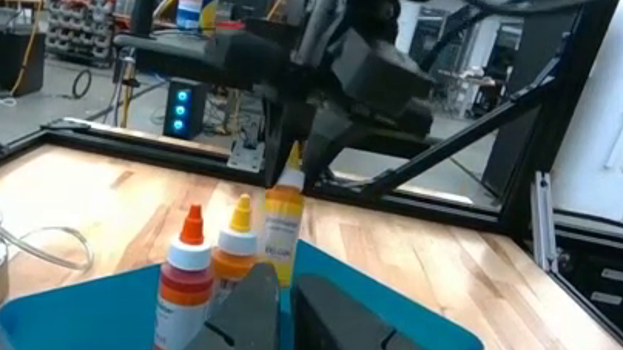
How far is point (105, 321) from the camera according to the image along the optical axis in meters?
0.33

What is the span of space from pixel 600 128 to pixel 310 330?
13.718 ft

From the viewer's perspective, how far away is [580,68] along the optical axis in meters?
0.87

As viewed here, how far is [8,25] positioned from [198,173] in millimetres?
3797

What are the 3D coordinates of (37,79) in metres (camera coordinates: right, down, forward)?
(-2.288, -0.807, 3.944)

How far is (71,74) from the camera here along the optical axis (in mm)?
4488

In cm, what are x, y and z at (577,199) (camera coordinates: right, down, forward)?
(189.3, 18.5, 385.5)

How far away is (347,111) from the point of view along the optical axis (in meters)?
0.39

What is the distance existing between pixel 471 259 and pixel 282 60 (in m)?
0.53

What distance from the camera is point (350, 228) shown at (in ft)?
2.59

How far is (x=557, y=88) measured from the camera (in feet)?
2.91

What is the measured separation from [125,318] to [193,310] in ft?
0.18

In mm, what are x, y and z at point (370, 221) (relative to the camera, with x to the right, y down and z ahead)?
(95, 77, 844)

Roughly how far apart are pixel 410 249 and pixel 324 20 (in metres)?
0.48

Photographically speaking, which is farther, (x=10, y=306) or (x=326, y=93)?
(x=326, y=93)

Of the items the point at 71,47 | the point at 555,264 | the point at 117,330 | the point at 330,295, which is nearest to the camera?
the point at 330,295

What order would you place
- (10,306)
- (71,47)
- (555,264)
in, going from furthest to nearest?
(71,47), (555,264), (10,306)

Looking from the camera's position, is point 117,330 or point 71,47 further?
point 71,47

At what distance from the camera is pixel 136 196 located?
0.71 m

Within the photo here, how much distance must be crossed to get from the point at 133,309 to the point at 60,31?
194.81 inches

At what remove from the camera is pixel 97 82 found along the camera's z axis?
4.52 m

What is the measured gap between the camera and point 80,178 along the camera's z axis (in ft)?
2.37

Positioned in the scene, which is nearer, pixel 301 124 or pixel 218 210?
pixel 301 124
